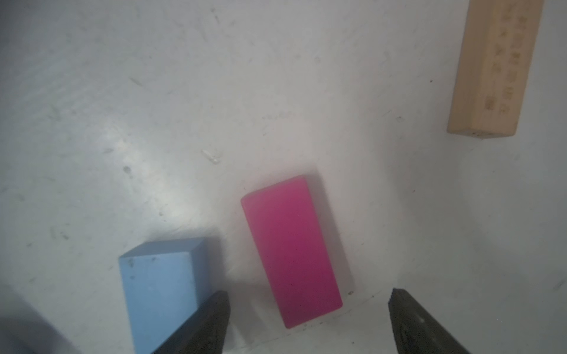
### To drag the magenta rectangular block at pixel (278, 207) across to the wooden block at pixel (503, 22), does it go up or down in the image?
up

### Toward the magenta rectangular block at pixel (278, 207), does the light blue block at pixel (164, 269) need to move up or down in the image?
up

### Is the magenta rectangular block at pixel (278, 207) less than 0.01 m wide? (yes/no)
No.

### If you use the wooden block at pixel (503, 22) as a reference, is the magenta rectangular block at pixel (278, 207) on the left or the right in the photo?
left

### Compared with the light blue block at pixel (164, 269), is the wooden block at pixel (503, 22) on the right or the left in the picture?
right

